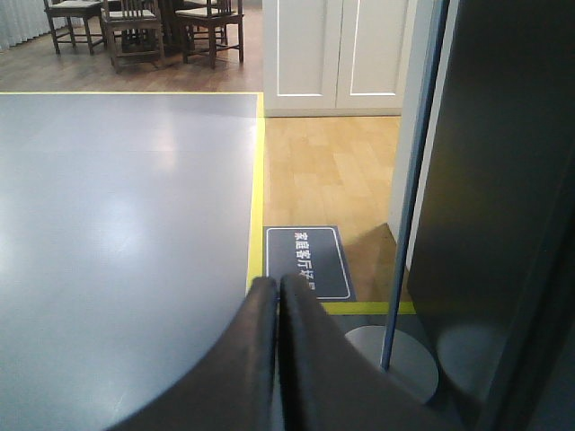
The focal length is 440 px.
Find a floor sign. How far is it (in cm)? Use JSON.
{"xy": [305, 260], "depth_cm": 159.0}
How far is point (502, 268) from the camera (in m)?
0.83
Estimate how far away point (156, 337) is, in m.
1.29
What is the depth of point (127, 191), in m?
2.06
